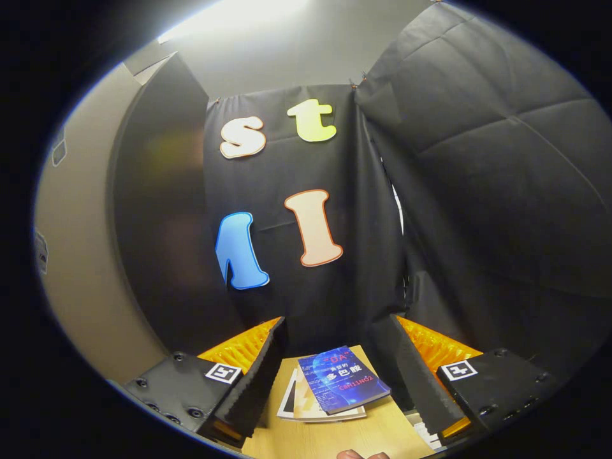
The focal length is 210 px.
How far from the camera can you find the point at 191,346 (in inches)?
10.44

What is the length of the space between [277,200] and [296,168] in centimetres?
16.5

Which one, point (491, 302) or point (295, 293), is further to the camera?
point (295, 293)

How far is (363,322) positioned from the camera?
809mm

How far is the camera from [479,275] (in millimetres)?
355

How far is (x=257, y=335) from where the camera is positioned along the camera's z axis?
119mm

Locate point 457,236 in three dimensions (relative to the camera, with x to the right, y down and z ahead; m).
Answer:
(0.385, 0.018, 0.422)

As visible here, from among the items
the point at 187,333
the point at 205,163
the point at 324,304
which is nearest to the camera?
the point at 187,333

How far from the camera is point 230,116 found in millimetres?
744

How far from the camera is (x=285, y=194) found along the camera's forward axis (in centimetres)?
78.0

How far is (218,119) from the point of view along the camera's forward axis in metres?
0.735

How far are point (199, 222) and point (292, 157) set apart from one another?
0.501m

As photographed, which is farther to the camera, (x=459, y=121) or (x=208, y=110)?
(x=208, y=110)

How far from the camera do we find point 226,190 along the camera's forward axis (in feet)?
2.421

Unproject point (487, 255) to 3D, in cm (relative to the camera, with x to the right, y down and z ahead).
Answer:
(39.9, 6.4, 32.2)

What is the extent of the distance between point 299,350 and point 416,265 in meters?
0.664

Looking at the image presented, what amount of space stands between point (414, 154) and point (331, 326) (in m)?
0.822

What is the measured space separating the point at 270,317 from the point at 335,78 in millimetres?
1372

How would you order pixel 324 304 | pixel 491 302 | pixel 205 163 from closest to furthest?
1. pixel 491 302
2. pixel 205 163
3. pixel 324 304

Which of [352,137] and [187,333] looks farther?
[352,137]

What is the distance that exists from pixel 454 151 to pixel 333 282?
0.678 metres

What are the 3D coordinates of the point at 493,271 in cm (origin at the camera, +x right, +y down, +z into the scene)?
(41.3, 10.8, 30.6)

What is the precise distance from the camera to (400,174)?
623 mm
